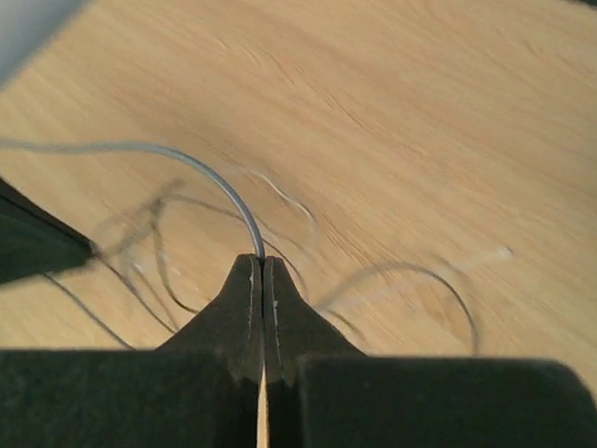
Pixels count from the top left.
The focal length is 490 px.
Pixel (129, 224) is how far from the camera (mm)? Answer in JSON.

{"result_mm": 555}

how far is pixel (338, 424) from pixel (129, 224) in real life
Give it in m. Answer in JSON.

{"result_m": 0.560}

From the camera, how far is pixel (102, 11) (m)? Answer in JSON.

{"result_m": 0.710}

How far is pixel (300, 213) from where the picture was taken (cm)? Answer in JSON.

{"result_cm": 51.3}

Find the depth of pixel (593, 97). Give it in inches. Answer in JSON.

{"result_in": 19.2}

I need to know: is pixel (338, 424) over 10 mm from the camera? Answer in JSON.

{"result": true}

